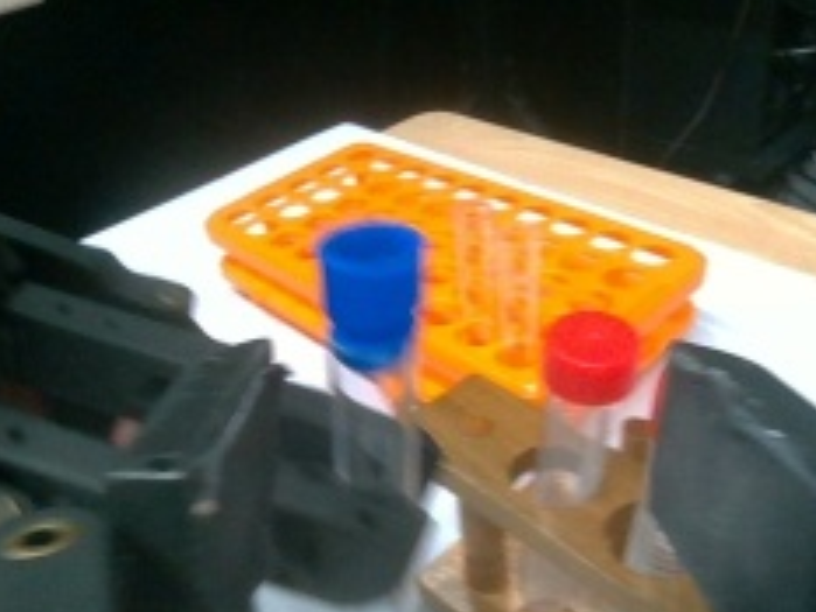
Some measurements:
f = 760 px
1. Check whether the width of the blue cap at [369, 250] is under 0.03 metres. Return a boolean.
True
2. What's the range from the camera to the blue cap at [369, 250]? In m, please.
Approximately 0.113 metres.
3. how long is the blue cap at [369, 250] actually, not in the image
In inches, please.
Approximately 0.9 inches.
